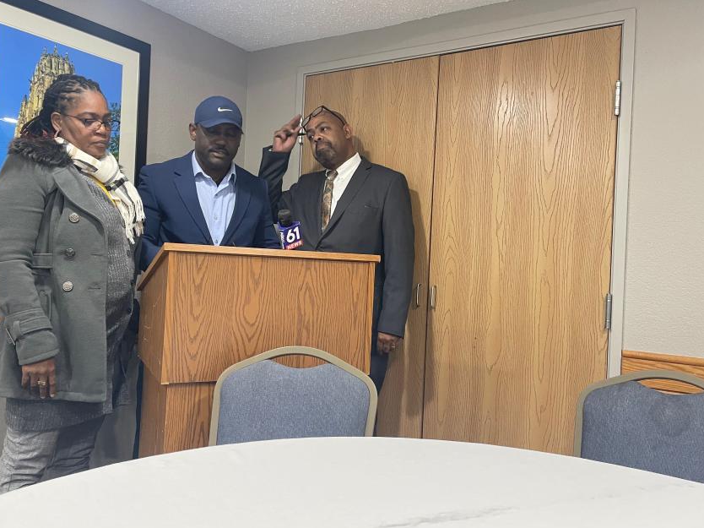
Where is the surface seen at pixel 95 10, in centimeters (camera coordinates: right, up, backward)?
(-119, 117, -283)

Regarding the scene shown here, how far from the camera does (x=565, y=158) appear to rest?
107 inches

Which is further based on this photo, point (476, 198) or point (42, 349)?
point (476, 198)

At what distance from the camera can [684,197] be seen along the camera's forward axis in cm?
243

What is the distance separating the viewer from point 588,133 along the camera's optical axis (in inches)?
105

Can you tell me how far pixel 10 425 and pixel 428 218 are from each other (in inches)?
77.9

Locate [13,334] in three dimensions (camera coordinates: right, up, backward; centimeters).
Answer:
(-107, -22, -194)

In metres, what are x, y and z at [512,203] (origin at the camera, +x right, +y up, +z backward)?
(0.75, 0.28, -2.82)

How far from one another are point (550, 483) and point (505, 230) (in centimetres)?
188

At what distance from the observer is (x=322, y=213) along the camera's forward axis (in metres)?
3.01

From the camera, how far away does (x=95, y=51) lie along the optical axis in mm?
2797

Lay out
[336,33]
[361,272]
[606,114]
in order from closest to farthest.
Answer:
[361,272] → [606,114] → [336,33]

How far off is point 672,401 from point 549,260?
1.19 m

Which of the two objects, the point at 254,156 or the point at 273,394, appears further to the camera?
the point at 254,156

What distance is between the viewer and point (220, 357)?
177 centimetres

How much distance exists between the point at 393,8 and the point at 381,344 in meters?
1.62

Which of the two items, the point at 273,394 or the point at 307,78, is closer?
the point at 273,394

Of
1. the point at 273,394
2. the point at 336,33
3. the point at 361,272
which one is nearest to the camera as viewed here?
the point at 273,394

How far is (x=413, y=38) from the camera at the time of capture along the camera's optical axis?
313 cm

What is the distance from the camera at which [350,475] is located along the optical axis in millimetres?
1079

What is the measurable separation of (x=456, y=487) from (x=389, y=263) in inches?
72.8

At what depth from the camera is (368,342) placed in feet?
6.81

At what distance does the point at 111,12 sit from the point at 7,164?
3.90 ft
